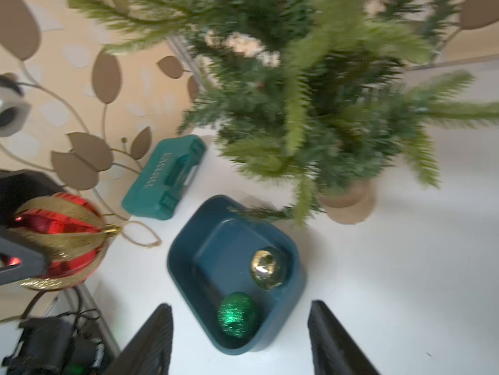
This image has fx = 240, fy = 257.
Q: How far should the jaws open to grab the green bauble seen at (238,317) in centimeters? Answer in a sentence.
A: To grasp the green bauble seen at (238,317), the gripper must open about 5.8 cm.
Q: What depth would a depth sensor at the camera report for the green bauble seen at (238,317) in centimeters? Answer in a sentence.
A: Judging by eye, the green bauble seen at (238,317) is 33.7 cm from the camera.
